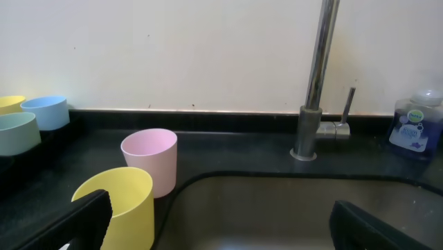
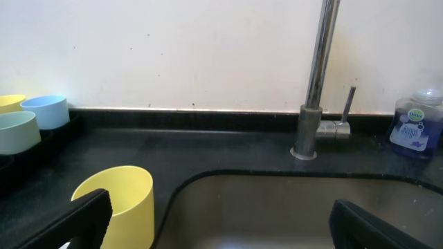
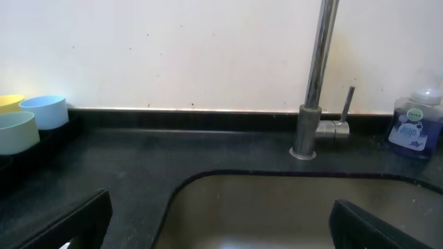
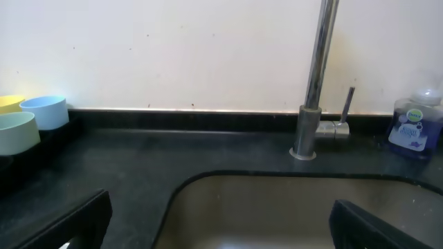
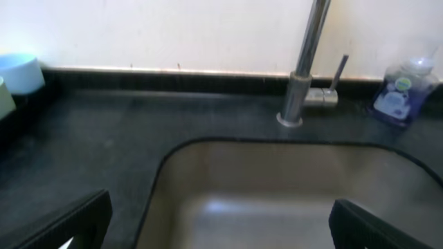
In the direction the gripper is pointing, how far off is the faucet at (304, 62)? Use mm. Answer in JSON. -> {"estimate_mm": 302}
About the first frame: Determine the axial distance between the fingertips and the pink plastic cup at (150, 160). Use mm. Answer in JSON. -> {"estimate_mm": 163}
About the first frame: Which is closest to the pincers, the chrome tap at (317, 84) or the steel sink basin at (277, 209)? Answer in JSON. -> {"estimate": "steel sink basin"}
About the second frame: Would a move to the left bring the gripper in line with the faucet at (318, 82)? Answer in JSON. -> {"estimate": false}
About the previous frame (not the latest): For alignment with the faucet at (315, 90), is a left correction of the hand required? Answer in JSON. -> {"estimate": false}
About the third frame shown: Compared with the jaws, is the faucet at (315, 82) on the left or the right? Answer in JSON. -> {"estimate": "right"}
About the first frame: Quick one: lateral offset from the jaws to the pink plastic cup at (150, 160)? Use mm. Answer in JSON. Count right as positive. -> {"right_mm": -93}
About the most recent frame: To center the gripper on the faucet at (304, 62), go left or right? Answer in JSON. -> {"estimate": "right"}
